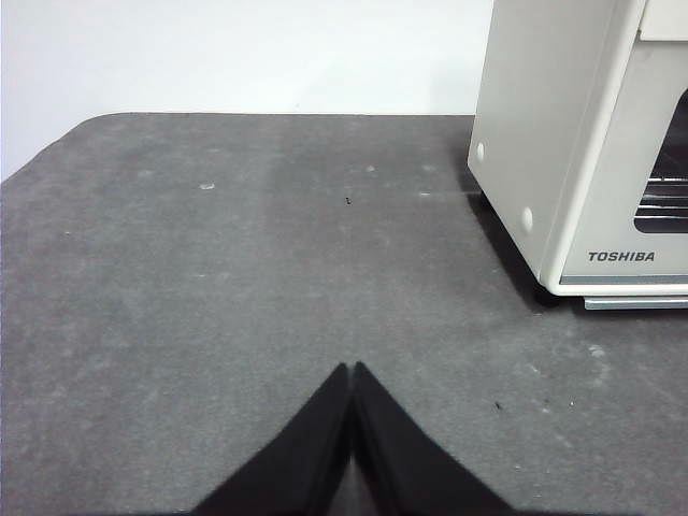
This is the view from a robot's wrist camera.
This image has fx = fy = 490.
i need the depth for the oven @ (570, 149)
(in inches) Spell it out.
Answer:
eleven inches
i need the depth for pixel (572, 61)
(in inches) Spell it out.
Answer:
eleven inches
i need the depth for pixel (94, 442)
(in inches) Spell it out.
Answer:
ten inches
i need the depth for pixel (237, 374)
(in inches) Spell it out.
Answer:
eleven inches
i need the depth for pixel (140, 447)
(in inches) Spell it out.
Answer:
ten inches
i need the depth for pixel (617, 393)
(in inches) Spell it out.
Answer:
eleven inches
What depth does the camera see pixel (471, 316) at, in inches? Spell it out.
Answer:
thirteen inches
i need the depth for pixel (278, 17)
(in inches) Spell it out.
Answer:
twenty-five inches
